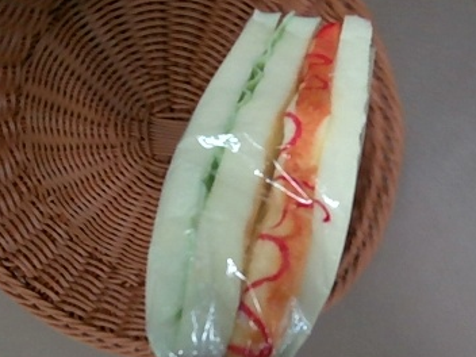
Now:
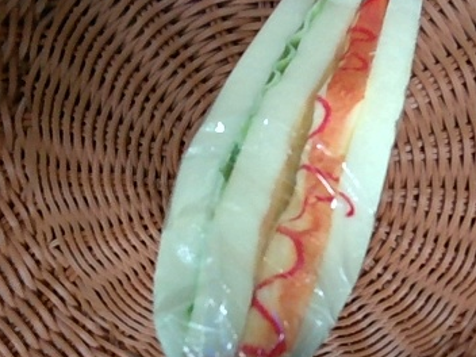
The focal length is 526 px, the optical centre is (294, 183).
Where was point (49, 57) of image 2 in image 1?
[33, 83]
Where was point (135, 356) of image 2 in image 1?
[110, 268]
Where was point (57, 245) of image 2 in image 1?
[52, 199]
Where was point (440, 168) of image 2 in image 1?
hidden
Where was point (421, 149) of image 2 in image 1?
hidden
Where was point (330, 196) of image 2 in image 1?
moved
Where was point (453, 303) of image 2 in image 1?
hidden
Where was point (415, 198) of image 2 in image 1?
hidden
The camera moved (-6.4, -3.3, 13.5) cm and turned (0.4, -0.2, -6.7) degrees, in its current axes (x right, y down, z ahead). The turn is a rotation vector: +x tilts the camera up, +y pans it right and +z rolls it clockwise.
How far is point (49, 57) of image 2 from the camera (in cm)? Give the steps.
Match in image 1: (33, 83)
Lens distortion: small
Without the rotation = (33, 83) rotated by (-0.4, 0.2, 6.7) degrees = (49, 57)
Shift in x = 49 - 49 = 0 px, too small to triangulate
Depth: about 20.8 cm
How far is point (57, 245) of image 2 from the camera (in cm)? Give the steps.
Match in image 1: (52, 199)
Lens distortion: small
Without the rotation = (52, 199) rotated by (-0.4, 0.2, 6.7) degrees = (54, 174)
Shift in y = 174 - 245 = -71 px
Pixels from centre = 174 - 183 = -9 px
Depth = (focal length * move down - pixels from centre * move ahead) / shift = (526 * (-3.3) - (-9) * 13.5) / (-71) = (-1735.8 - (-121.5)) / (-71) = -1614.3 / (-71) = 22.7 cm
